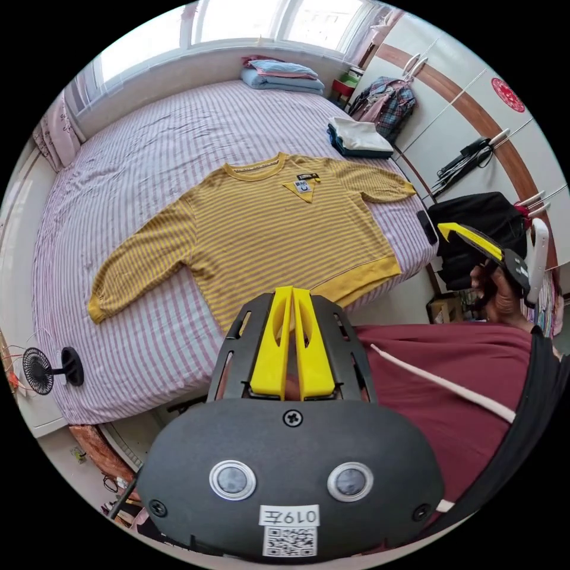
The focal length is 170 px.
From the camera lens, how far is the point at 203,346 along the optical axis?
460mm

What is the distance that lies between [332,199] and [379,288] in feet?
1.370

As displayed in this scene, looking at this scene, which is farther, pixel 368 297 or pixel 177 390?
pixel 368 297

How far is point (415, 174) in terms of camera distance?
113.2cm

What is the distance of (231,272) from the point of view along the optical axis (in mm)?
505

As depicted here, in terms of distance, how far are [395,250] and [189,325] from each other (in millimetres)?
861

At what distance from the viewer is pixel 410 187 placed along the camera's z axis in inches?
28.11

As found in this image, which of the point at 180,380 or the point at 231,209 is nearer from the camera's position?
the point at 180,380

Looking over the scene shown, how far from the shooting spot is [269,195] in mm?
579

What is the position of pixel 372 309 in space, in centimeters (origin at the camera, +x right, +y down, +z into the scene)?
(70.5, 17.4, 126.4)

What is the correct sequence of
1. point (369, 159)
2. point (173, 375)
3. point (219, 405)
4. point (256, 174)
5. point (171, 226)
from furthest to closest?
point (369, 159) → point (256, 174) → point (171, 226) → point (173, 375) → point (219, 405)

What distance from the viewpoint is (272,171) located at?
1.978 ft

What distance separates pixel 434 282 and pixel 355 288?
1663 mm

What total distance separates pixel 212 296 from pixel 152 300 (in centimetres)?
22.5

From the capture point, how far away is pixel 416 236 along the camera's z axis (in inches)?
27.61

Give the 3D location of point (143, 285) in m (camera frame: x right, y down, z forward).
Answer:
(-0.475, -0.006, 0.434)

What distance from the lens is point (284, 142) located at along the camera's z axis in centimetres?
65.8

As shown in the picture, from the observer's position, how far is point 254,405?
0.050 metres

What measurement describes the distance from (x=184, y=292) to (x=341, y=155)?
996mm

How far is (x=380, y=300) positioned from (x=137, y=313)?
1.564 meters

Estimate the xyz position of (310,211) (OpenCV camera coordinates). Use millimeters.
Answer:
(92, -293, 602)

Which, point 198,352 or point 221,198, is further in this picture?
point 221,198

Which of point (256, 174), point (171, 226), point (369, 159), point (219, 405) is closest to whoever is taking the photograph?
point (219, 405)
